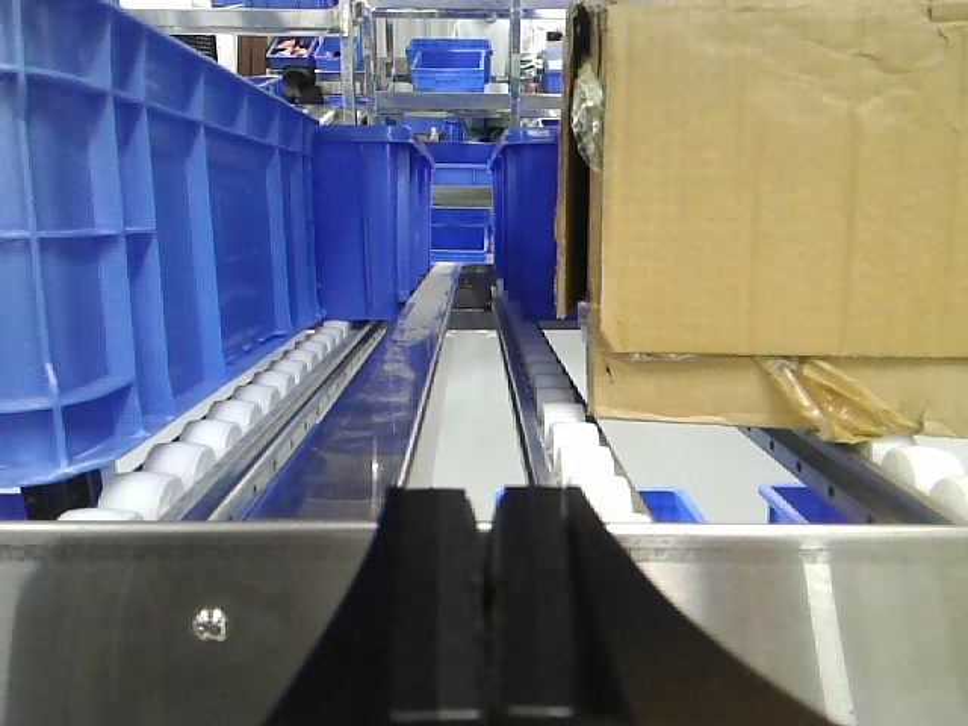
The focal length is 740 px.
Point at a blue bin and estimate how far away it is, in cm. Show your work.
Position in the image: (371, 170)
Edge pixels: (371, 126), (371, 318)
Span in pixels = 318 − 126 = 192 px
Real span ≈ 16.9 cm
Depth = focal length × real span ÷ span in pixels = 740 × 16.9 ÷ 192 = 65.1 cm
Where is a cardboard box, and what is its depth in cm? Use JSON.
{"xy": [775, 207], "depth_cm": 32.8}
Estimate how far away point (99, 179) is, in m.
0.267
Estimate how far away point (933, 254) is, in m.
0.324
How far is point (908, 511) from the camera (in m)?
0.305
